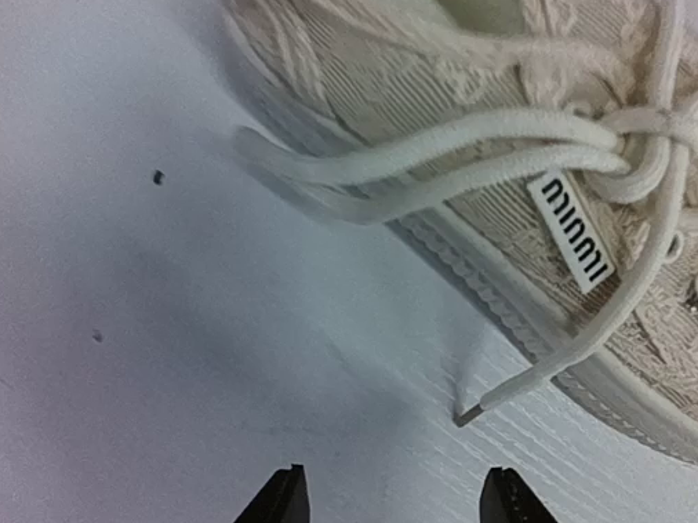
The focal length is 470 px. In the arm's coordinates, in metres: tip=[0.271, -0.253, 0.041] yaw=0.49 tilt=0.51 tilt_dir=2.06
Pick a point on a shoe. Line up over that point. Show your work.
Shoe: at (477, 89)
Going straight down, the gripper lands at: (402, 425)
Gap right in the picture: about 0.013 m
Gap up in the picture: about 0.078 m
Picture right, in the arm's axes = (cos(yaw), sin(yaw)) = (cos(0.49), sin(0.49)) = (0.882, 0.471)
Picture up, in the arm's axes = (-sin(yaw), cos(yaw)) = (-0.471, 0.882)
Move = gap right * picture right + gap up * picture up = 0.013 * (0.882, 0.471) + 0.078 * (-0.471, 0.882) = (-0.025, 0.075) m
Goal = tip + move = (0.271, -0.253) + (-0.025, 0.075) = (0.246, -0.178) m
Length of the move = sqrt((-0.025)^2 + 0.075^2) = 0.079 m
Lined up before the move (within 0.02 m)? 0.079 >= 0.02, so no
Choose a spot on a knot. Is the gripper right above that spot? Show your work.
Knot: at (650, 120)
Going straight down, the gripper lands at: (402, 425)
Gap right in the picture: about 0.046 m
Gap up in the picture: about 0.074 m
Picture right, in the arm's axes = (cos(yaw), sin(yaw)) = (cos(0.49), sin(0.49)) = (0.882, 0.471)
Picture up, in the arm's axes = (-sin(yaw), cos(yaw)) = (-0.471, 0.882)
Move = gap right * picture right + gap up * picture up = 0.046 * (0.882, 0.471) + 0.074 * (-0.471, 0.882) = (0.006, 0.087) m
Goal = tip + move = (0.271, -0.253) + (0.006, 0.087) = (0.277, -0.166) m
Length of the move = sqrt(0.006^2 + 0.087^2) = 0.087 m
Lined up (within 0.02 m)? 0.087 >= 0.02, so no
